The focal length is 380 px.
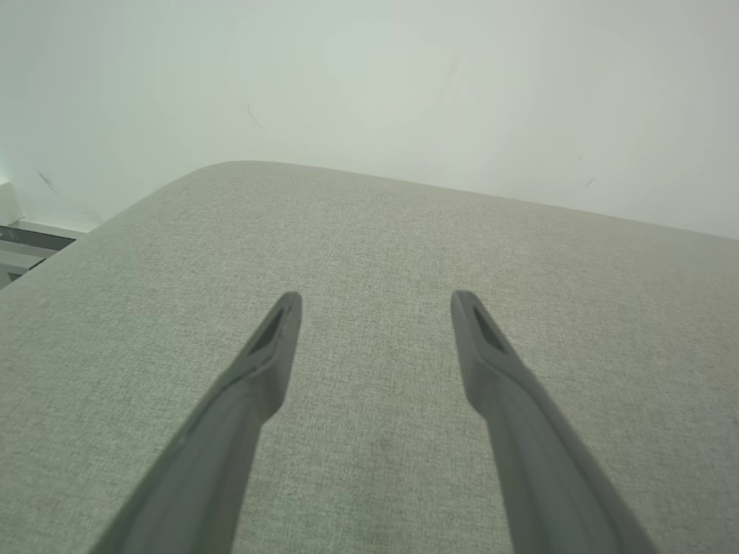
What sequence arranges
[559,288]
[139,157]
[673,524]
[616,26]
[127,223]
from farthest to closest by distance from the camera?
[139,157] → [616,26] → [127,223] → [559,288] → [673,524]

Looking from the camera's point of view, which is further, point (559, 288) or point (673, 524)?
point (559, 288)

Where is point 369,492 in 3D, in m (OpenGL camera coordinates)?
(0.000, -0.102, -0.171)

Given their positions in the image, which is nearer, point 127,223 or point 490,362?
point 490,362

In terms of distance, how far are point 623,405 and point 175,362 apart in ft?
0.875

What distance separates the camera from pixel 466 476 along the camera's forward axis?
0.179 m

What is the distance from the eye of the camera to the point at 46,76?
2.086 feet

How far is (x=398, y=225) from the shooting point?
0.354 metres

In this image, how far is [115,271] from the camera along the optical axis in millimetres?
280

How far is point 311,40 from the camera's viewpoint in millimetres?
572

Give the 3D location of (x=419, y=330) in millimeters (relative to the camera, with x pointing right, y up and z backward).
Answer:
(34, -35, -244)

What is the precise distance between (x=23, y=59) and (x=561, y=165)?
94.3cm

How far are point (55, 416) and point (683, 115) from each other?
806mm

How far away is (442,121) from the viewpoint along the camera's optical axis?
1.991 ft

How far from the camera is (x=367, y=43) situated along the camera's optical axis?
1.857ft

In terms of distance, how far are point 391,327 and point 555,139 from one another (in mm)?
519

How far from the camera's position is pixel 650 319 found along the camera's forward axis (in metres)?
0.270

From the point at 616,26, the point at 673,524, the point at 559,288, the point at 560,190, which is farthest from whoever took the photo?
the point at 560,190

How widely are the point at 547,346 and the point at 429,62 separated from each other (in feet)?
1.622

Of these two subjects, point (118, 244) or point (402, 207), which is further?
point (402, 207)

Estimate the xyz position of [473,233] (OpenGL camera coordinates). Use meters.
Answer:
(0.101, 0.042, -0.359)

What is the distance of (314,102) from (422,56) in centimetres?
18.4

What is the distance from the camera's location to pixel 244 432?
7.2cm
